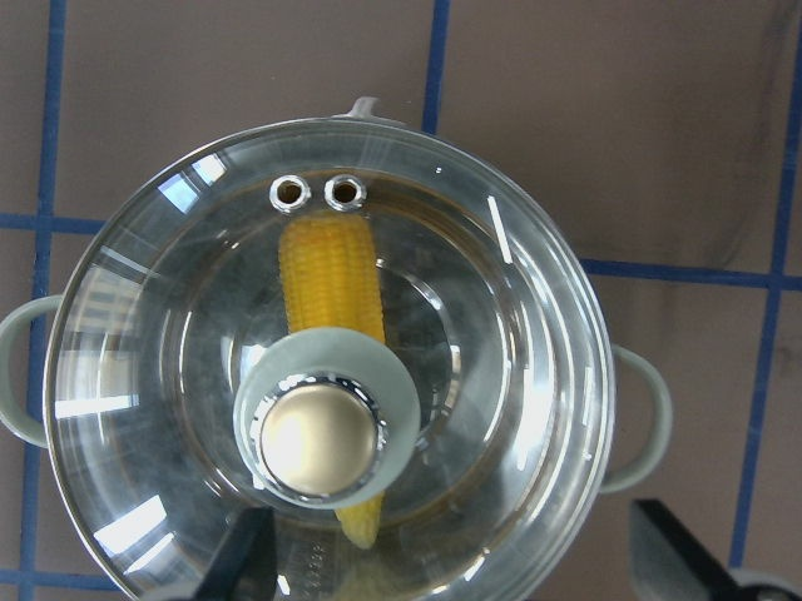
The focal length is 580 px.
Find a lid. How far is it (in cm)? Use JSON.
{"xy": [293, 228], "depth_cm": 28.5}
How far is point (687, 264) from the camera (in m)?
0.388
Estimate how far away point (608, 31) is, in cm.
37.6
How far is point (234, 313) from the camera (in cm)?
30.6
